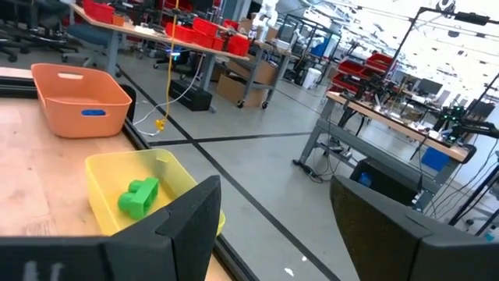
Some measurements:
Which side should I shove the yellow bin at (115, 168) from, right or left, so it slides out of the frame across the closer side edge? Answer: Right
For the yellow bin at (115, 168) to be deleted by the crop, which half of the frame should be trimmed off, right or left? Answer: Left
